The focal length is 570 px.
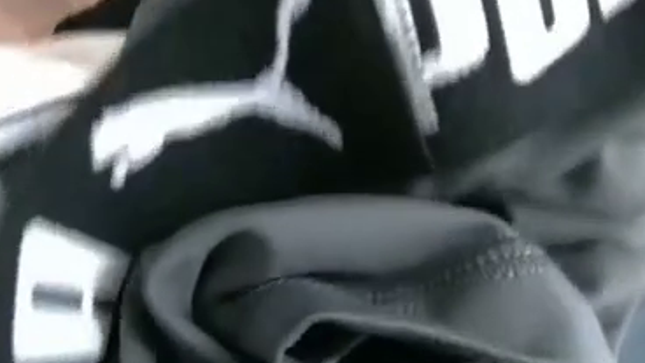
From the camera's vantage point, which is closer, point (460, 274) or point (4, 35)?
point (460, 274)

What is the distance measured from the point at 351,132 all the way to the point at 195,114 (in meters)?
0.04

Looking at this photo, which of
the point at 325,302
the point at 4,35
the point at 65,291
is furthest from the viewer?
the point at 4,35

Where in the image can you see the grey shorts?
[435,288]

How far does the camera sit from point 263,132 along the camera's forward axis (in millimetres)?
127

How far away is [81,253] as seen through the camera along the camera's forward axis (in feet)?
0.39

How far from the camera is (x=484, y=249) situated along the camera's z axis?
0.11m

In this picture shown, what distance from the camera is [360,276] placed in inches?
4.17

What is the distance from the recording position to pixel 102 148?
118 millimetres

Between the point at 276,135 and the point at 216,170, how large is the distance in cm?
1.5

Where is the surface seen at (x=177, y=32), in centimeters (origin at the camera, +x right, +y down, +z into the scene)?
(-3.0, -3.1, 12.0)

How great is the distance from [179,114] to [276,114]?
0.068 ft

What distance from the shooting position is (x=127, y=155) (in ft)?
0.39

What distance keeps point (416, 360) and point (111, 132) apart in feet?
0.26

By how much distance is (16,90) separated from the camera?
0.15m

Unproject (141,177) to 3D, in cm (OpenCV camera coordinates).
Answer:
(-3.9, -0.1, 12.1)

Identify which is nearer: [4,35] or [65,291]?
[65,291]

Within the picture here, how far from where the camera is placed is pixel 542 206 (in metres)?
0.15
